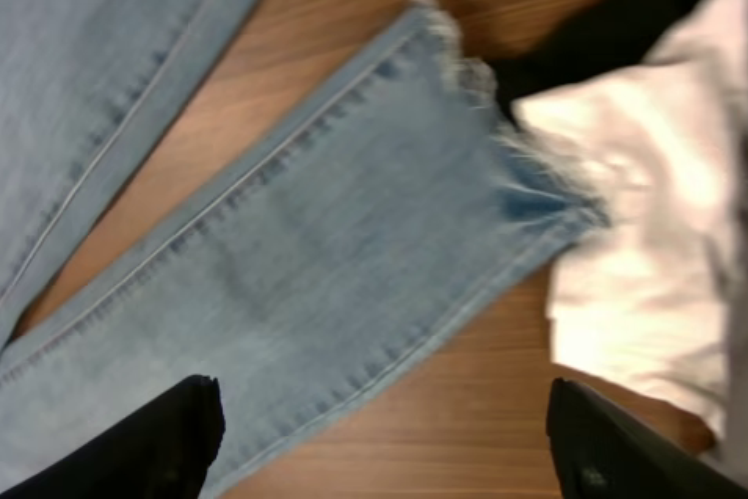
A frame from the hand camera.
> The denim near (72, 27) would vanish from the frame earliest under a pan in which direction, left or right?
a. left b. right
b. right
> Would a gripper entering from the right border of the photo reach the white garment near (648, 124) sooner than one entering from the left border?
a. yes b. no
a. yes
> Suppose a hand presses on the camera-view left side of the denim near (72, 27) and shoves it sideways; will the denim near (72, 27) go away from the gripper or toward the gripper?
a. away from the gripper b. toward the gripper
b. toward the gripper
